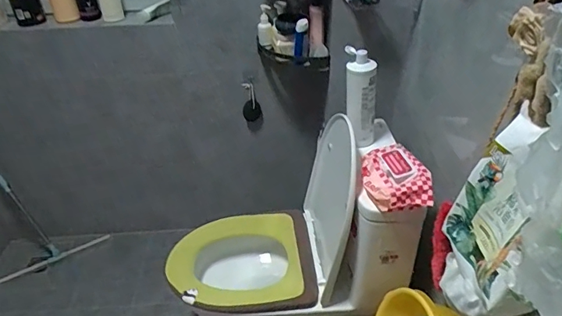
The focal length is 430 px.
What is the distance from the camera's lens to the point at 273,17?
4.409 ft

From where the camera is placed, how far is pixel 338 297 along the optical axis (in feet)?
3.759

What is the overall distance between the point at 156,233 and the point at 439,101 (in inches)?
53.03

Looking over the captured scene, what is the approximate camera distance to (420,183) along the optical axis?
91.0cm

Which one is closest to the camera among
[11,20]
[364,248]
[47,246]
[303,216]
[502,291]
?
[502,291]

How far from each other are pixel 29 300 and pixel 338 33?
1481 mm

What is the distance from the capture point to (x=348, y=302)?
45.44 inches

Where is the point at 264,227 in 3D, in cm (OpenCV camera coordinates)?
(-5.3, 22.0, 137.6)

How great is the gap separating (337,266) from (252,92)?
2.387 feet

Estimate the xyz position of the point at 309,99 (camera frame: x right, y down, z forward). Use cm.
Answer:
(9.7, -20.3, 148.9)

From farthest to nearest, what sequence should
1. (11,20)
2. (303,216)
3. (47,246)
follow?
(47,246), (11,20), (303,216)

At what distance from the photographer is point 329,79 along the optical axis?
1.352m

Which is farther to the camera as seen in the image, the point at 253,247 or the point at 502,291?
the point at 253,247

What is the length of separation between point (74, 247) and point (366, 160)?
1437mm

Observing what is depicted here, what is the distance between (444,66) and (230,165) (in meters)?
0.936

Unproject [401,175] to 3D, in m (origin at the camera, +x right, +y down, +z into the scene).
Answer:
(0.262, 0.039, 0.947)

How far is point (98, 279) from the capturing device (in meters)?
1.741

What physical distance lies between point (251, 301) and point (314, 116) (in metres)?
0.682

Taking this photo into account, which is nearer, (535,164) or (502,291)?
(535,164)

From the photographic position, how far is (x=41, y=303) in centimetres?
163.1

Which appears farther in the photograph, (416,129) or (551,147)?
(416,129)

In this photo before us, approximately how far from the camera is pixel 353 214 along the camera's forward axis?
3.359 ft

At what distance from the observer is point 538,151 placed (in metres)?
0.391
